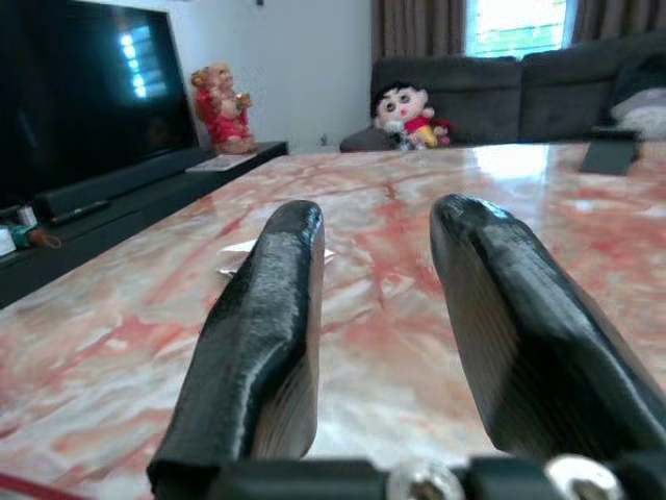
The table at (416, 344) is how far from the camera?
31.4 centimetres
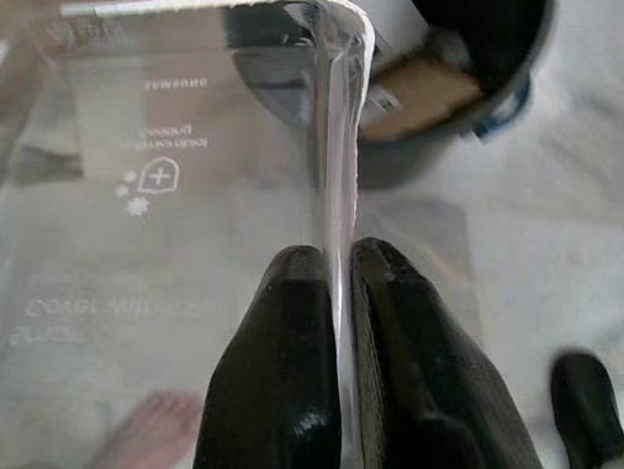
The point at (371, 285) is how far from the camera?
7.7 centimetres
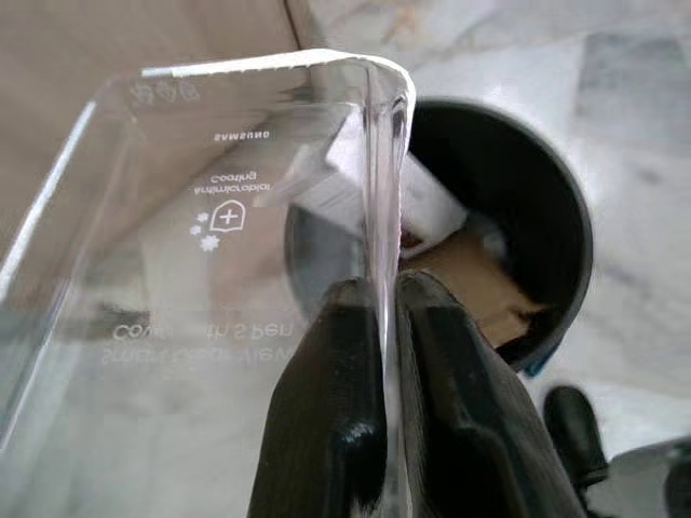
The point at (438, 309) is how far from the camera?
7.5 centimetres
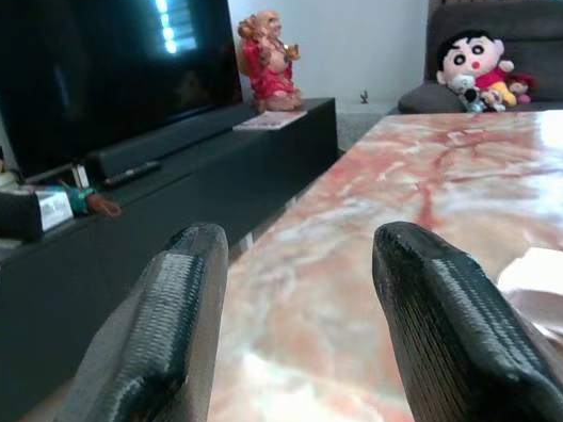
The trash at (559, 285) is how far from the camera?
26.2 centimetres
